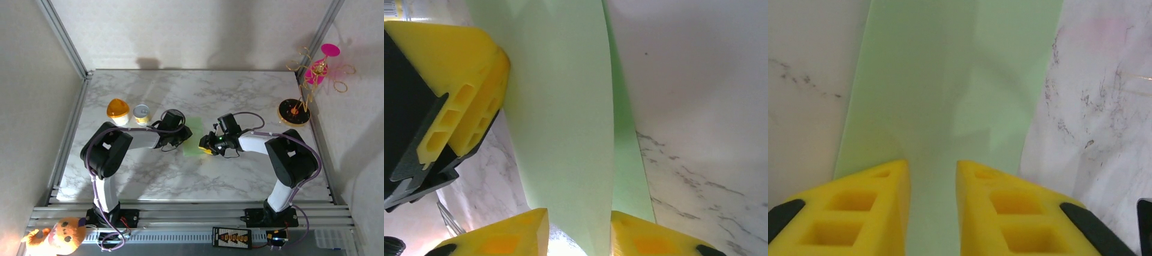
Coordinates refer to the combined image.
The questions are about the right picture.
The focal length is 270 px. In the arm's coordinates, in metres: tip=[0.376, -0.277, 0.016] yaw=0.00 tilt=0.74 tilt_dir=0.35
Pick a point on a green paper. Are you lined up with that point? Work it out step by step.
Green paper: pixel (964, 28)
Where the gripper would land if lowered vertically: (924, 168)
Offset right in the image: about 0.017 m
Offset up in the image: about 0.049 m
Image right, in the arm's axes = (cos(yaw), sin(yaw)) = (cos(0.00), sin(0.00)) = (1.000, 0.000)
Image up, in the arm's axes = (-sin(yaw), cos(yaw)) = (0.000, 1.000)
Move = offset right * image right + offset up * image up = 0.017 * (1.000, 0.000) + 0.049 * (0.000, 1.000) = (0.017, 0.049) m
Target = tip + move = (0.376, -0.277) + (0.017, 0.049) = (0.393, -0.228) m
Length of the move = sqrt(0.017^2 + 0.049^2) = 0.052 m
Lined up (within 0.02 m)? 0.052 >= 0.02, so no
